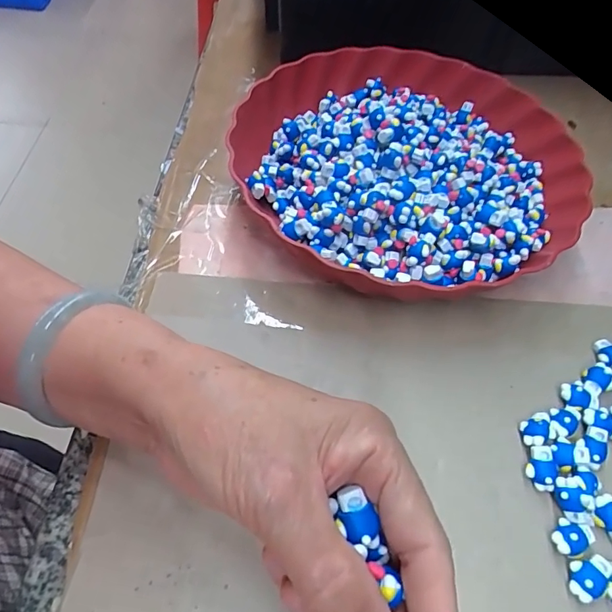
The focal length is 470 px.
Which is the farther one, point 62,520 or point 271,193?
point 271,193

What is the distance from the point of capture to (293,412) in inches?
6.43

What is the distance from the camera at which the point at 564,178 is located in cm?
34.7

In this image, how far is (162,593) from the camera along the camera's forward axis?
206 millimetres

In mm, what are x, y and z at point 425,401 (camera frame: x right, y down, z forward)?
(70, 56, 276)

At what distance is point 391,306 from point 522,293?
0.095 metres

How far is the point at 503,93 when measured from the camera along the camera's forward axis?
388 millimetres

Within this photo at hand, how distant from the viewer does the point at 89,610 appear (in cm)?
20.3

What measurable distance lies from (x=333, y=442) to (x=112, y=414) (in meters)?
0.092

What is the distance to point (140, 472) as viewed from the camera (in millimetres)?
239

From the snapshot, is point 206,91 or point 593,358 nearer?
point 593,358

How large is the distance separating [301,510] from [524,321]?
0.740ft

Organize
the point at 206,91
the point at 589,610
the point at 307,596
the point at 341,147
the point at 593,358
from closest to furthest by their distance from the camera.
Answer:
the point at 307,596 → the point at 589,610 → the point at 593,358 → the point at 341,147 → the point at 206,91

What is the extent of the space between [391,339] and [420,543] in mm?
154

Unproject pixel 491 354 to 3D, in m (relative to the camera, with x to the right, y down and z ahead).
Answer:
(0.116, 0.030, 0.294)

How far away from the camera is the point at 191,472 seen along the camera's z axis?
15.6 centimetres

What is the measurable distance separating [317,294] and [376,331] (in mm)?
45

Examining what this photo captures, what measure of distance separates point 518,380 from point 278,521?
0.198 m

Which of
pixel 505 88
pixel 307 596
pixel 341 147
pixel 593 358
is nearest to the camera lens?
pixel 307 596

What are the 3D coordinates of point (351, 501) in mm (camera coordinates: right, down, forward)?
(16, 68, 162)

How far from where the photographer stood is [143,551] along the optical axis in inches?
8.47

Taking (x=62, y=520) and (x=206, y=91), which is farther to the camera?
(x=206, y=91)

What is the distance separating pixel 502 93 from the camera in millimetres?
388
